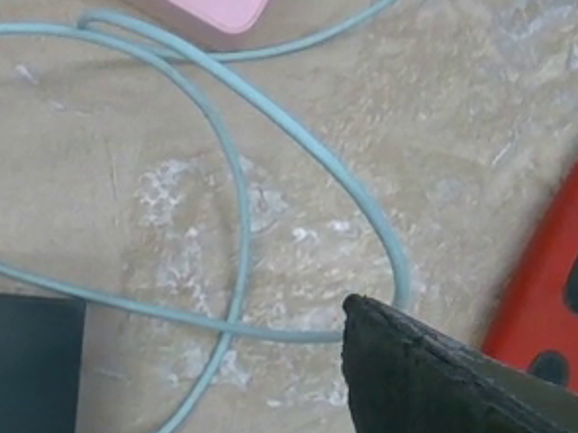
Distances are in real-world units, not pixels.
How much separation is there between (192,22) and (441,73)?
89 millimetres

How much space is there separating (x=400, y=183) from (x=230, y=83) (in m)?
0.065

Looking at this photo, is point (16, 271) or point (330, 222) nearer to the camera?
point (16, 271)

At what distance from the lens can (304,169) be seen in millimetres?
286

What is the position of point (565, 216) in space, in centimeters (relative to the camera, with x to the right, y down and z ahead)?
(8.3, -0.1, 29.0)

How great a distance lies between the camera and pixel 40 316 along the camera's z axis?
0.241m

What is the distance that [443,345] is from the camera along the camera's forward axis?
124 mm

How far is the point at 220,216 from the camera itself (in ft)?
0.913

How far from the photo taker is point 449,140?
29.8cm

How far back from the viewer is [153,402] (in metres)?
0.268

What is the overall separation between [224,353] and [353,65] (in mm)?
104

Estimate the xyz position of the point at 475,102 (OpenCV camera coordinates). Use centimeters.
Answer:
(6.0, -3.8, 30.2)

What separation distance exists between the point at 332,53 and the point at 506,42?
0.195ft

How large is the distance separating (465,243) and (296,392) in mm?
73

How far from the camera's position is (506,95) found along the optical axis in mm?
304

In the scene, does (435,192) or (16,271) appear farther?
(435,192)

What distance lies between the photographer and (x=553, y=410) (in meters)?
0.101

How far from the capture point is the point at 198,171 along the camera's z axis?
0.912 ft

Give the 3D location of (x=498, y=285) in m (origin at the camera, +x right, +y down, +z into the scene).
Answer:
(0.065, 0.022, 0.297)

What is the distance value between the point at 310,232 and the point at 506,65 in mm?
88
